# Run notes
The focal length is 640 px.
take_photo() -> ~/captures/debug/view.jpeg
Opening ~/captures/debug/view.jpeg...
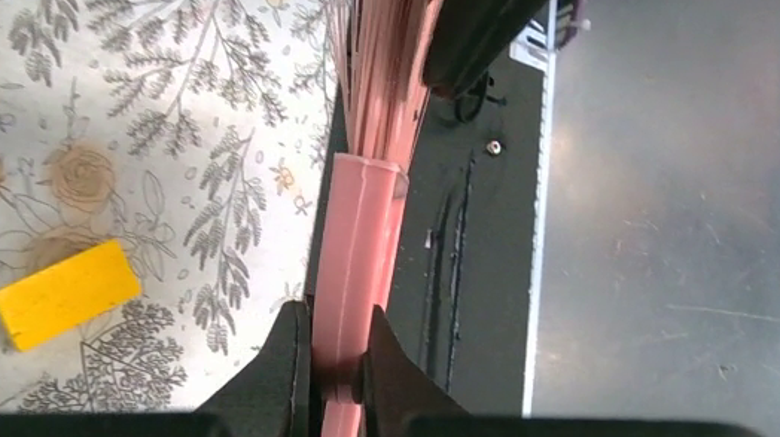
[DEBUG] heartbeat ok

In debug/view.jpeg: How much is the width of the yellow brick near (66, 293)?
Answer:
The estimated width of the yellow brick near (66, 293) is 2.5 cm.
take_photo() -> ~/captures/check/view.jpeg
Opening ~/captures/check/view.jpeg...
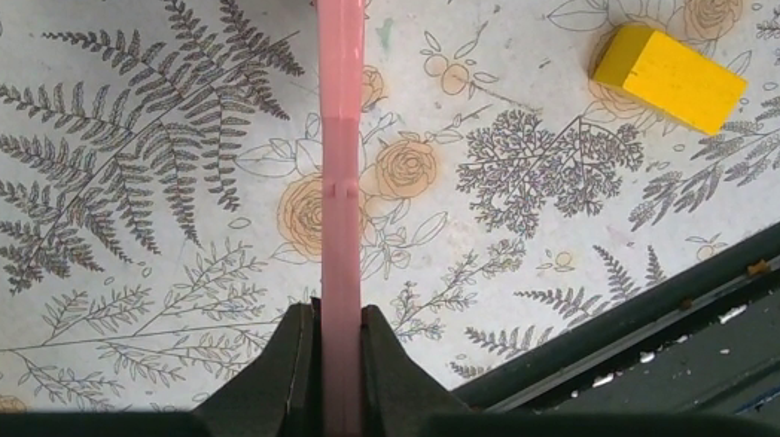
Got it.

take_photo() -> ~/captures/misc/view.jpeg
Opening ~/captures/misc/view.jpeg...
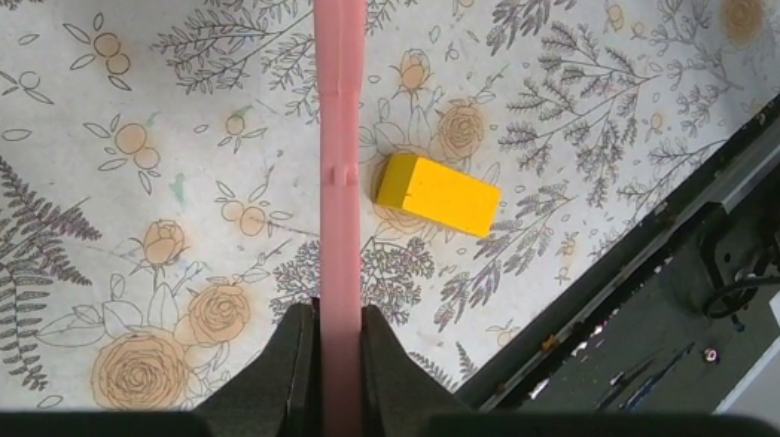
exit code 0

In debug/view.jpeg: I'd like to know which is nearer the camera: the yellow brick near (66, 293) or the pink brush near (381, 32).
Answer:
Of the two, the yellow brick near (66, 293) and the pink brush near (381, 32), the one nearest the camera is the pink brush.
